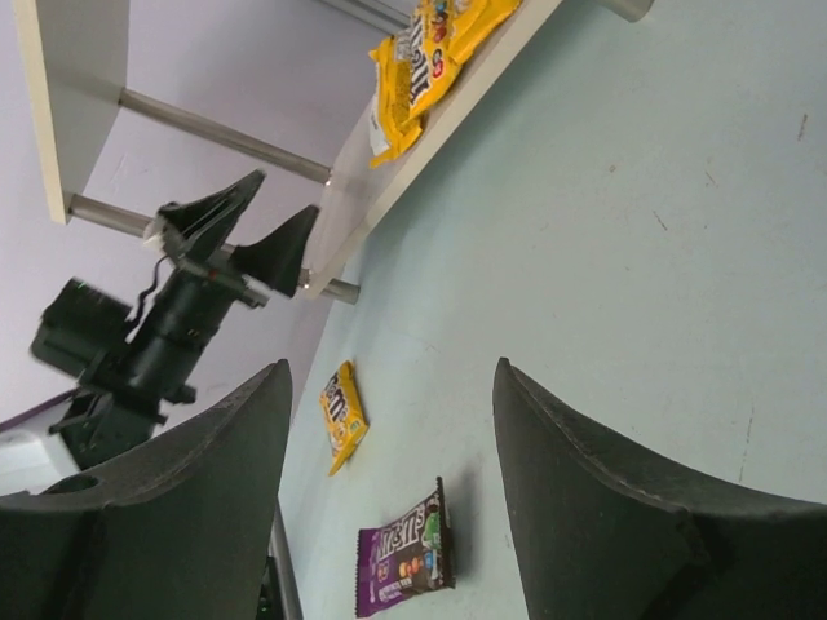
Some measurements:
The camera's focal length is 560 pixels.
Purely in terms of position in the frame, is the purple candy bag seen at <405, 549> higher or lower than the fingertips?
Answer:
The purple candy bag seen at <405, 549> is lower in the frame.
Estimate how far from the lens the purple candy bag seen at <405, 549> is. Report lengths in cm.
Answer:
Maybe 36.2cm.
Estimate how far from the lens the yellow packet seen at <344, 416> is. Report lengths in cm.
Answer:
Maybe 56.6cm.
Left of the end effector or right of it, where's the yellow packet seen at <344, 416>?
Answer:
left
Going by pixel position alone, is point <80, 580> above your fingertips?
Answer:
No.
